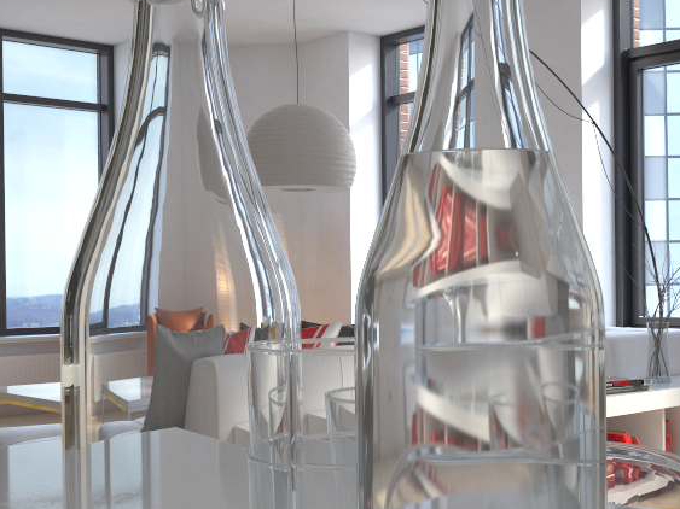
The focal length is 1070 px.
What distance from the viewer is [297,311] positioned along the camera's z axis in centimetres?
30

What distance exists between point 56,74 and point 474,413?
9.17m

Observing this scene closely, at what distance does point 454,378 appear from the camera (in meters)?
0.25

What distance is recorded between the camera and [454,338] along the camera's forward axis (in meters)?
0.25

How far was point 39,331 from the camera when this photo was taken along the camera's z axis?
868 centimetres

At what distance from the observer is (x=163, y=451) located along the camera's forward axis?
10.5 inches

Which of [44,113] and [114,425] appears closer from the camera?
[114,425]

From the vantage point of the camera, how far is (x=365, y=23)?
8.39 meters

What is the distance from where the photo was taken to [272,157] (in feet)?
17.1

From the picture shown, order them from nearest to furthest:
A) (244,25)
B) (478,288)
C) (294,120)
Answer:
(478,288)
(294,120)
(244,25)

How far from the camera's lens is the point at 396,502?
254 mm

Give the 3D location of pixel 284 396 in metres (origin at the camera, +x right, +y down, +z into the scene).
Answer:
(-0.01, 0.04, 0.28)

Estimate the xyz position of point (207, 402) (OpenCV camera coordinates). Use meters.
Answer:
(-0.03, 0.04, 0.27)

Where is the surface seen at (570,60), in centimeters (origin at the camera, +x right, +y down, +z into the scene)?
(149, -125, 689)

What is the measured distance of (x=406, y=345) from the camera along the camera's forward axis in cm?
25

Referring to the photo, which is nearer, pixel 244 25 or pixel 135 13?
pixel 135 13

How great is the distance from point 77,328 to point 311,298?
28.5 feet

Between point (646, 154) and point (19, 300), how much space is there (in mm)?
4997

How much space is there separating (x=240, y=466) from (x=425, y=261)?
72 mm

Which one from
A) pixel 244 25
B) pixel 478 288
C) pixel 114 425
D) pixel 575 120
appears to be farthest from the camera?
pixel 244 25

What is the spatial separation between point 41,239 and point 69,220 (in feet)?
0.97

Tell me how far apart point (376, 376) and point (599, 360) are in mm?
55

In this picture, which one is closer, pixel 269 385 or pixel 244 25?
pixel 269 385
